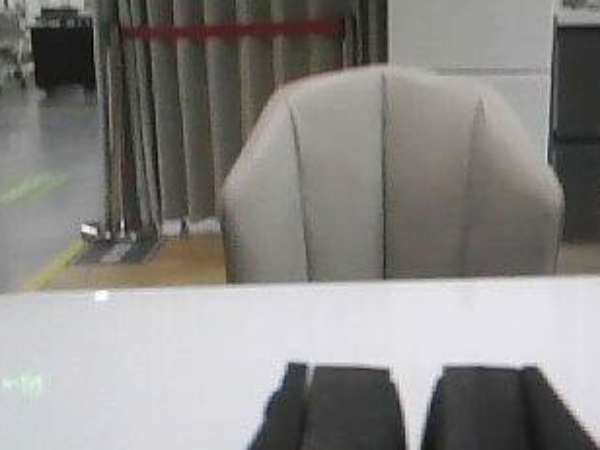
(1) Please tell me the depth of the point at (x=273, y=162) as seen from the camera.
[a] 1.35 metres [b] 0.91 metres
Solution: a
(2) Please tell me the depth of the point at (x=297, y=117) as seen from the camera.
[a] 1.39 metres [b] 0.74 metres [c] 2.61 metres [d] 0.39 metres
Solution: a
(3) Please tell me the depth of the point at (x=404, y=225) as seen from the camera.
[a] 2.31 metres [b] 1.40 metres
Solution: b
